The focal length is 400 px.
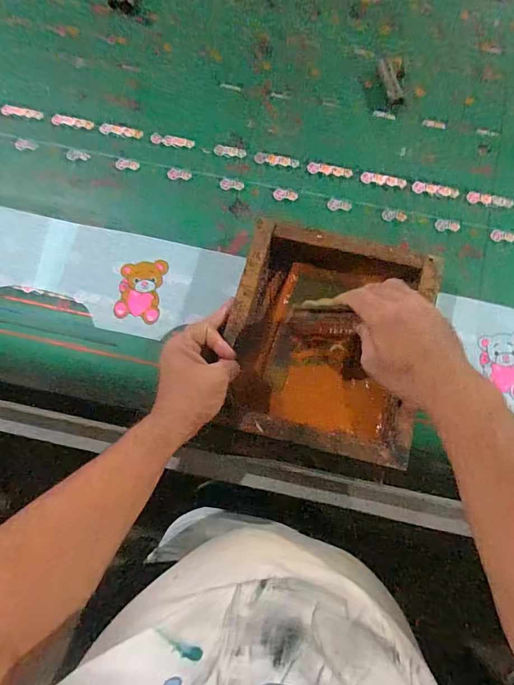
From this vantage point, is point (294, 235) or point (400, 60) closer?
point (294, 235)

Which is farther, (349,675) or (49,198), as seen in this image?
(49,198)

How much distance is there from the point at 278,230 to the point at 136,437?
0.296 m

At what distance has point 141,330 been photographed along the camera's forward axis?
53.2 centimetres

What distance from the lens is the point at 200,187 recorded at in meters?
0.574

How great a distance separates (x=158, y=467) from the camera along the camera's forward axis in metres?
0.411

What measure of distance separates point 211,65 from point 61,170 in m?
0.281

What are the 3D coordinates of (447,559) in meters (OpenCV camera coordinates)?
(0.217, 0.248, 0.458)

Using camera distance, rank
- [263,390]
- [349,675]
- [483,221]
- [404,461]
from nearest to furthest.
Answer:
[349,675], [404,461], [263,390], [483,221]

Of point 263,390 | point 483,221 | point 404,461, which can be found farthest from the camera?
point 483,221

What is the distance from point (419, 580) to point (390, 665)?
0.724 ft

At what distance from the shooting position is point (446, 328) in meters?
0.377

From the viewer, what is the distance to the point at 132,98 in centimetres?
61.1

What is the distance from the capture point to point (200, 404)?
1.412 feet

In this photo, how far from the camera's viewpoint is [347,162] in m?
0.578

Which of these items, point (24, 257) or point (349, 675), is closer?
point (349, 675)

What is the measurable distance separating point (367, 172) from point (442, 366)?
1.158 feet

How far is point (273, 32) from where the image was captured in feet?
2.036

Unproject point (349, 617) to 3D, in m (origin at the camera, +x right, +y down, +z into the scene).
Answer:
(0.067, 0.200, 0.293)

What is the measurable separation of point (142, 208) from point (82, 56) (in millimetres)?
274

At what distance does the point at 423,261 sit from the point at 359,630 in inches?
15.62

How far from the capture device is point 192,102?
1.995 feet

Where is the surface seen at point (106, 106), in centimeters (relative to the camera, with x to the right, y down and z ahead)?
(-22.7, -35.6, 60.5)
